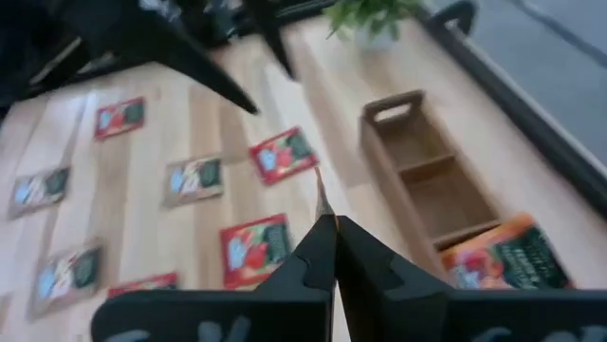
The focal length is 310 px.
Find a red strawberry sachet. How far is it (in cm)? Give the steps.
Location: (283, 156)
Edge pixels: (258, 168), (307, 144)
Span in pixels = √((307 − 258)² + (168 − 144)²) = 55 px
Actual span ≈ 7.0 cm
Distance from the camera = focal length × actual span / span in pixels = 310 × 7.0 / 55 = 39.5 cm
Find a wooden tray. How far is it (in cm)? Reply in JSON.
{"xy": [443, 212], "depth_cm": 31.3}
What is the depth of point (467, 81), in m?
0.427
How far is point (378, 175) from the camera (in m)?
0.336
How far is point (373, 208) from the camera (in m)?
0.337
